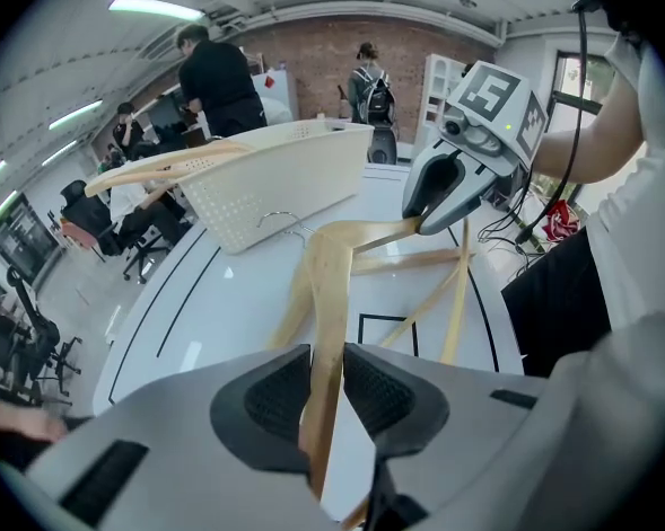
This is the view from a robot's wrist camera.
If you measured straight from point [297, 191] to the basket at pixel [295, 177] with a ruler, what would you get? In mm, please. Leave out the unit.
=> 25
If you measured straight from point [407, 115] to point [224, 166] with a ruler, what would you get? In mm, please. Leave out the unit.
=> 3657
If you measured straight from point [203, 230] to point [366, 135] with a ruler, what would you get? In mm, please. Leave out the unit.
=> 386
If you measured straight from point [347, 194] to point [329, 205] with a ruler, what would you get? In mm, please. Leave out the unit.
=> 50
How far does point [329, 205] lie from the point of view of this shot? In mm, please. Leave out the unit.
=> 342
